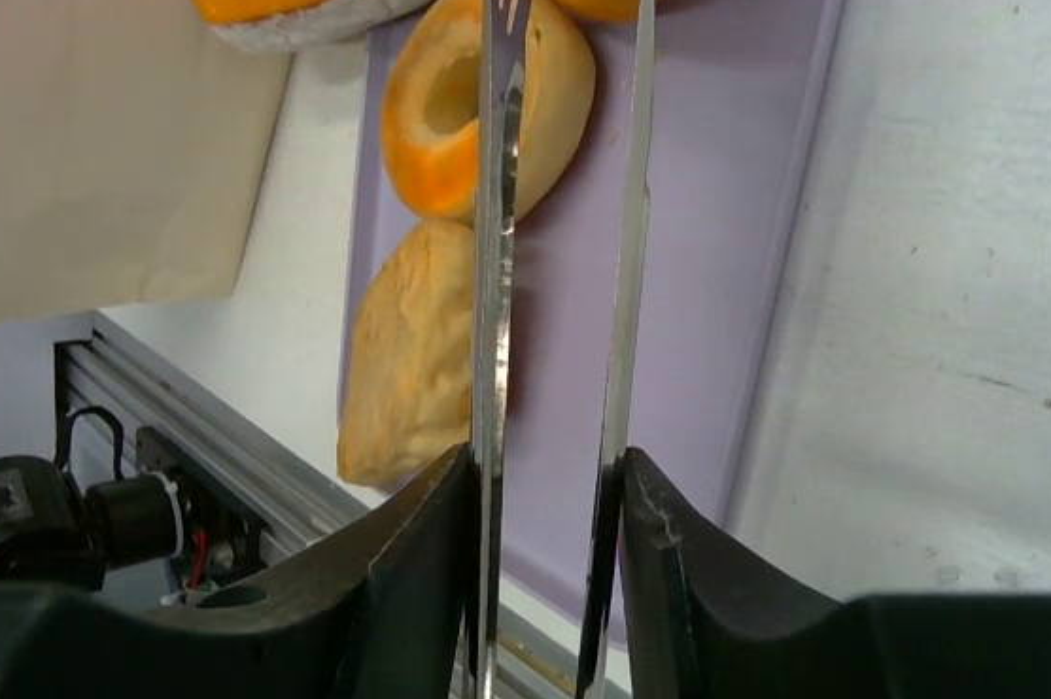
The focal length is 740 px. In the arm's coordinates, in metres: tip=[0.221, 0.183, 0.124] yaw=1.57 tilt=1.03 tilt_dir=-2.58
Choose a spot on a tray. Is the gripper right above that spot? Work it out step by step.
Tray: at (749, 23)
Going straight down, the gripper lands at: (796, 414)
Error right in the picture ~ -0.015 m
Error up in the picture ~ 0.121 m
Picture right, in the arm's axes = (cos(yaw), sin(yaw)) = (cos(1.57), sin(1.57)) = (0.001, 1.000)
Picture up, in the arm's axes = (-sin(yaw), cos(yaw)) = (-1.000, 0.001)
Move = error right * picture right + error up * picture up = -0.015 * (0.001, 1.000) + 0.121 * (-1.000, 0.001) = (-0.121, -0.015) m
Target = tip + move = (0.221, 0.183) + (-0.121, -0.015) = (0.100, 0.168) m
Length of the move = sqrt((-0.121)**2 + (-0.015)**2) = 0.122 m
Lined up (within 0.02 m)? 0.122 >= 0.02, so no
